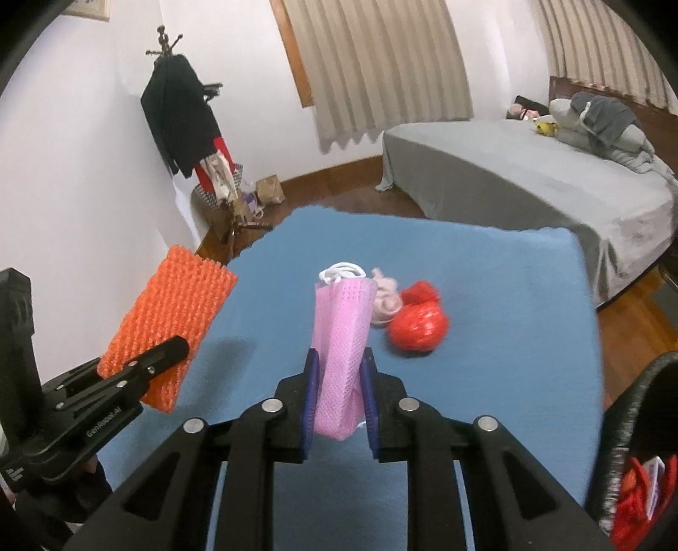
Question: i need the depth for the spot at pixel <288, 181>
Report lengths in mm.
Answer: Seen from the camera, the spot at pixel <288, 181> lies at a depth of 2221mm.

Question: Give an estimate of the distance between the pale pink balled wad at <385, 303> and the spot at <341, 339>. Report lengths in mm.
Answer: The estimated distance from the spot at <341, 339> to the pale pink balled wad at <385, 303> is 145mm.

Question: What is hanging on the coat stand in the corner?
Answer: Clothes, including a black garment

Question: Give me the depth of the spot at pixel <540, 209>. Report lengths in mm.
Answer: Looking through the camera, the spot at pixel <540, 209> is about 550mm away.

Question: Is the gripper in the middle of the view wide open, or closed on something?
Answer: Closed on something

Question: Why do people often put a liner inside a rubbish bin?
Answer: A liner keeps the bin clean and makes it easier to empty.

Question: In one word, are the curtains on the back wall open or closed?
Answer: Closed

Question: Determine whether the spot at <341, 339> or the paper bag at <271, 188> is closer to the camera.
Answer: Comparing the spot at <341, 339> with the paper bag at <271, 188>, the nearer to the camera is the spot at <341, 339>.

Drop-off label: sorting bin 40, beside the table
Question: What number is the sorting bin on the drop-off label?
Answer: The sorting bin is number 40.

